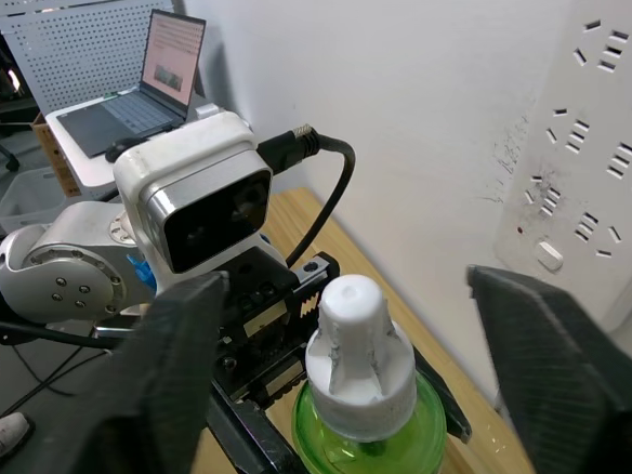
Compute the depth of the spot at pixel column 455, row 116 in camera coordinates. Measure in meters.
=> Depth: 0.319 m.
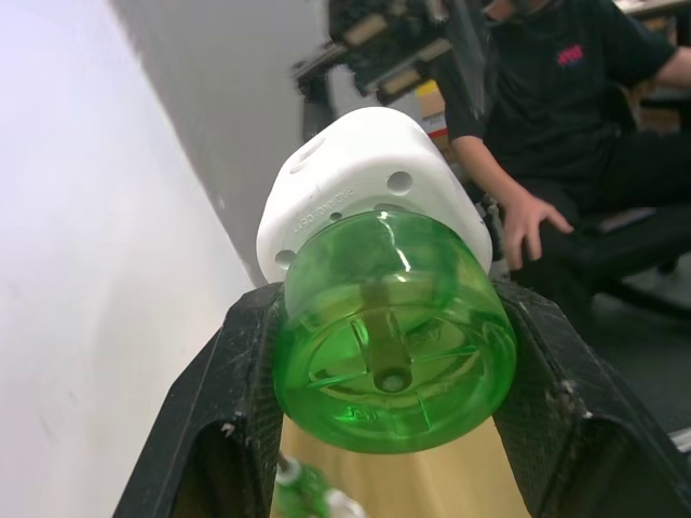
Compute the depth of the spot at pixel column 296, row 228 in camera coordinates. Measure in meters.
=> Depth: 0.098 m.
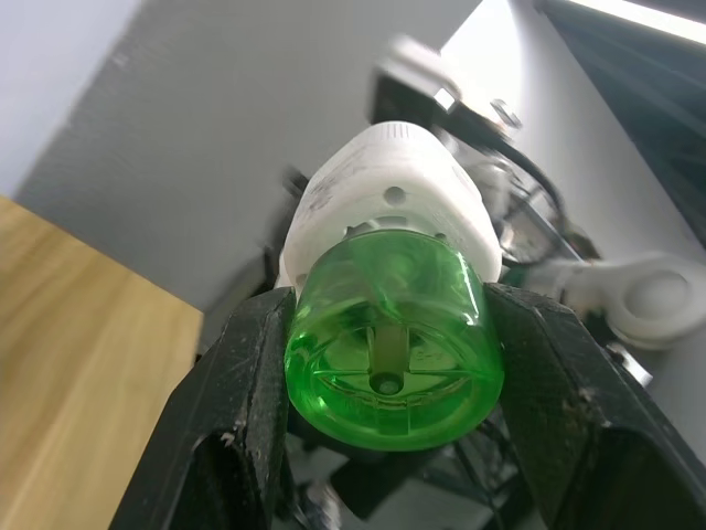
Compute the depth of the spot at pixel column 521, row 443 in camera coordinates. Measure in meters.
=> Depth: 0.078 m.
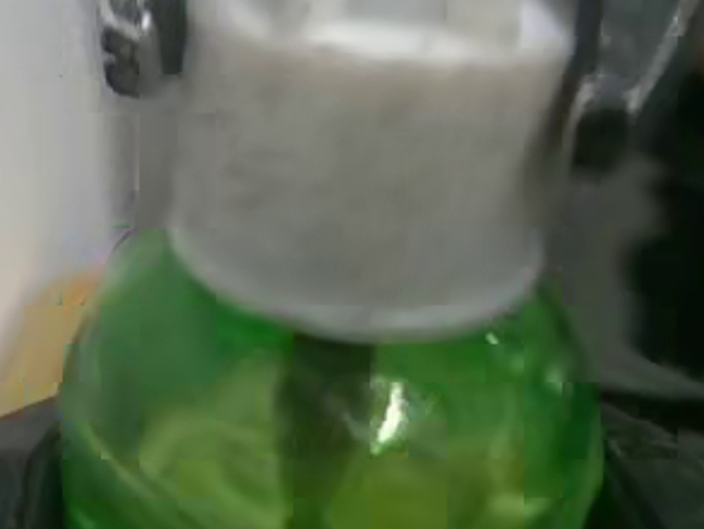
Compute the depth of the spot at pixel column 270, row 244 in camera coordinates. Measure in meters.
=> Depth: 0.060 m.
